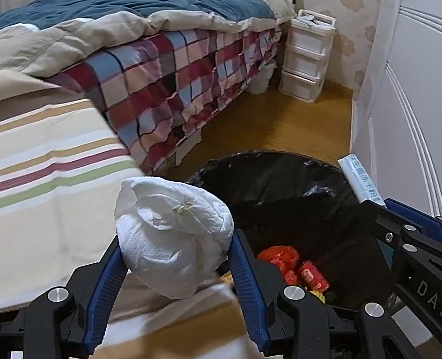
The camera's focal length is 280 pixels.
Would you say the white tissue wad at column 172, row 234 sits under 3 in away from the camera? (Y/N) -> N.
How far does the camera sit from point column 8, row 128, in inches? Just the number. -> 9.7
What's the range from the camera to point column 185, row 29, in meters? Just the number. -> 0.703
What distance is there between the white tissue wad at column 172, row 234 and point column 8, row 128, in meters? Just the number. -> 0.273
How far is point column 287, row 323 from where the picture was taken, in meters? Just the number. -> 0.071
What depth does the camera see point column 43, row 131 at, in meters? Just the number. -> 0.248
